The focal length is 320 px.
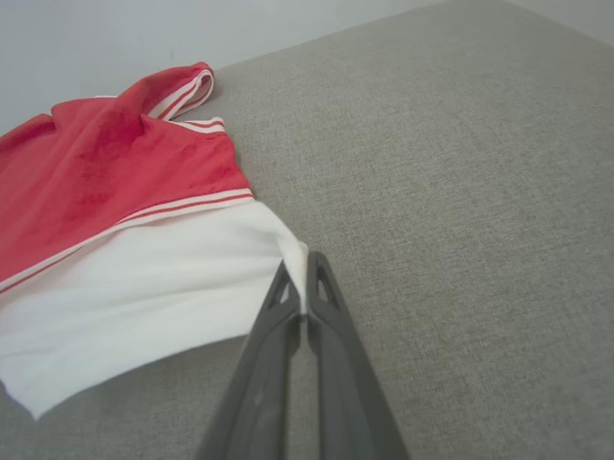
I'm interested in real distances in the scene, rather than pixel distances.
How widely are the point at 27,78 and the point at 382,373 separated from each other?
690mm

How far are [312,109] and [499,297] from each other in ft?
0.565

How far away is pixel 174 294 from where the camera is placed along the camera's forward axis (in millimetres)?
146

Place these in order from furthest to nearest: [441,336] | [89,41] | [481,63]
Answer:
[89,41] → [481,63] → [441,336]

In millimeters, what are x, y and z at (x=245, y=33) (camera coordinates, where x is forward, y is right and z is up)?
(490, -96, 308)

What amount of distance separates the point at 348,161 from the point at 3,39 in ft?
1.998

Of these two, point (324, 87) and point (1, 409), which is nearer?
point (1, 409)

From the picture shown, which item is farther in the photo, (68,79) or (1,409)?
(68,79)

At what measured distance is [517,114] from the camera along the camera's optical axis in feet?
0.601

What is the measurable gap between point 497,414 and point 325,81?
24.1 centimetres

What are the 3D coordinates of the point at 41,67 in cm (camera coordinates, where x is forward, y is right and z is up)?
(49.7, -42.6, 26.1)

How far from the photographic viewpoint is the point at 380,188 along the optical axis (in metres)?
0.172

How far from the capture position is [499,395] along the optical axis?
0.374 feet

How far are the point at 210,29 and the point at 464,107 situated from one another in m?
0.444

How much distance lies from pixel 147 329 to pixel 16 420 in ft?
0.283

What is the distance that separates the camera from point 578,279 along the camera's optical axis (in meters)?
0.126

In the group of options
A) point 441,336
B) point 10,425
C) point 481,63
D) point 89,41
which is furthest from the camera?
point 89,41

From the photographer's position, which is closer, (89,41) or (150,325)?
(150,325)

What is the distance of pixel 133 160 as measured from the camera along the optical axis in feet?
0.686

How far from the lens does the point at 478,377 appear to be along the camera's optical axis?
0.118 metres

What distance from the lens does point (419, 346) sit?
0.128 meters

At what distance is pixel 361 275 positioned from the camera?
0.148m

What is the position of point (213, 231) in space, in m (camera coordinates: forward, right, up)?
(0.154, -0.045, -0.001)
